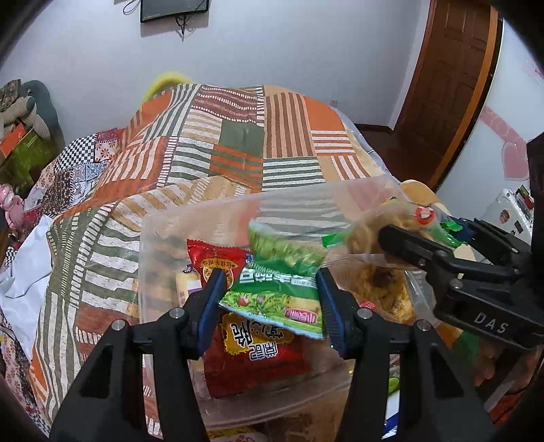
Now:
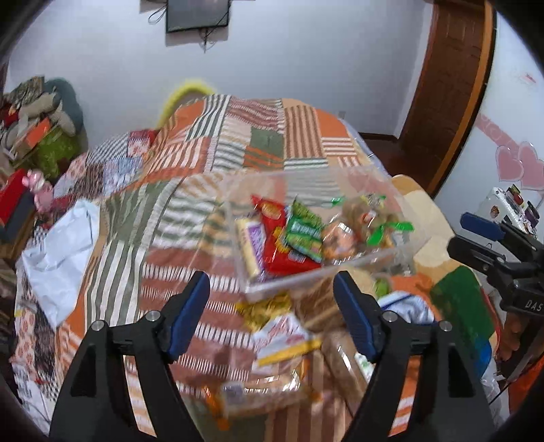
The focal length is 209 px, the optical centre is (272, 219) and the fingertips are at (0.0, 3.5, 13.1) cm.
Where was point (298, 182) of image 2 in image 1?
[275, 202]
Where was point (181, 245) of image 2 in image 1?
[111, 306]
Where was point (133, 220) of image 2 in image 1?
[62, 265]
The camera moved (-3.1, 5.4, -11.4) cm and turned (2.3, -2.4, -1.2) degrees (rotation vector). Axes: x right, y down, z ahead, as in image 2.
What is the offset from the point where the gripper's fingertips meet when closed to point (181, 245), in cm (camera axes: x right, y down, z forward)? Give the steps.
Match in image 1: (111, 306)
Lens distortion: too large to triangulate
Depth by eye ≈ 26.4 cm
Right of the camera ≈ -12.4 cm
Down from the camera ≈ 3.5 cm
From the fingertips = (right, down, depth) − fingertips = (-12.4, 3.5, 26.4) − (0.0, 3.5, 13.1) = (-12.4, 0.0, 13.3) cm
Is that point where the fingertips would close? no
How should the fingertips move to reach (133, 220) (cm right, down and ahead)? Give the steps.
Match in image 1: (62, 265)
Lens distortion: too large to triangulate
Depth by eye ≈ 26.9 cm
Right of the camera ≈ -21.3 cm
Down from the camera ≈ 0.2 cm
From the fingertips = (right, down, depth) − fingertips = (-21.3, 0.2, 26.9) − (0.0, 3.5, 13.1) = (-21.3, -3.3, 13.8) cm
Is that point where the fingertips would close? no
